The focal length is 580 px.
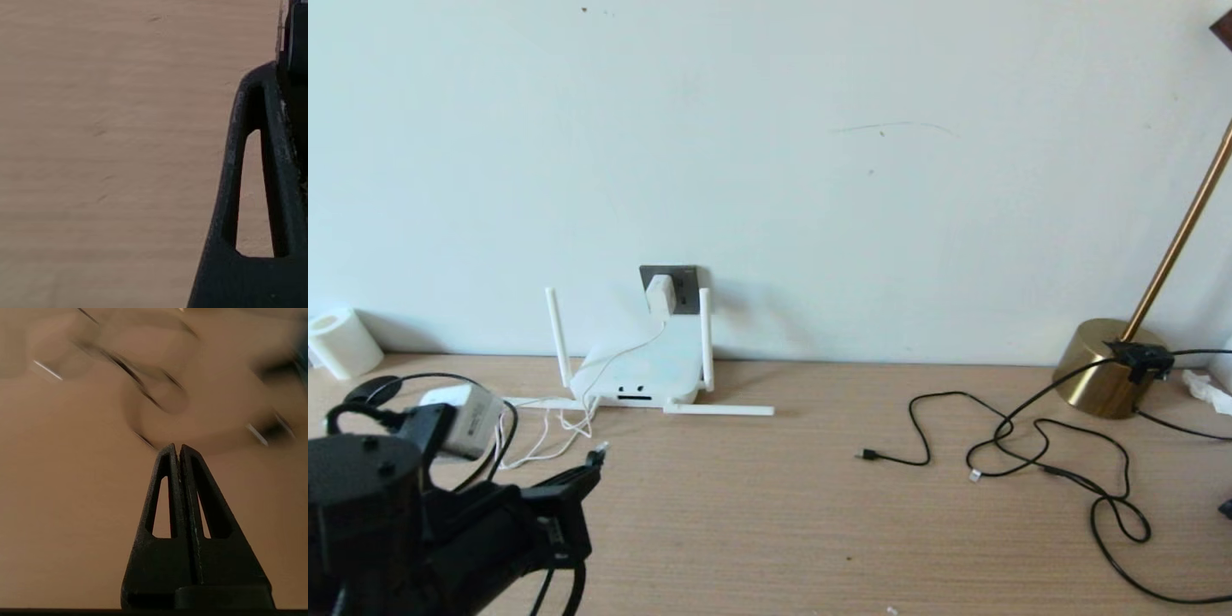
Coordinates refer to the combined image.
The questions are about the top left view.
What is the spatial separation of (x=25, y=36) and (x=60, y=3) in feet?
0.082

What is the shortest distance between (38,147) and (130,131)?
0.043m

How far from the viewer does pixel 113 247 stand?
274 millimetres

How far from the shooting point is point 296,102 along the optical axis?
114mm

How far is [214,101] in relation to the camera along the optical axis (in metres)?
0.294

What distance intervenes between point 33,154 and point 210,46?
0.337 ft

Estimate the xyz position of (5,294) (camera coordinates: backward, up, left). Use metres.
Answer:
(-0.268, -0.059, 0.061)

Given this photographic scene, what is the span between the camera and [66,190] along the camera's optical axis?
280 mm

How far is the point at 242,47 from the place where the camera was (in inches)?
11.86

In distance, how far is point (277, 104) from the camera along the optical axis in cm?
11.1

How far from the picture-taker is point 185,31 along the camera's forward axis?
30.3 cm

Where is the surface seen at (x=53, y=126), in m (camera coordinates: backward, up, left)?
(-0.288, 0.014, 0.046)

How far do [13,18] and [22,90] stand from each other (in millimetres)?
40

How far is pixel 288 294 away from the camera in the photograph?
7.8cm

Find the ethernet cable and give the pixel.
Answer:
[305, 35]
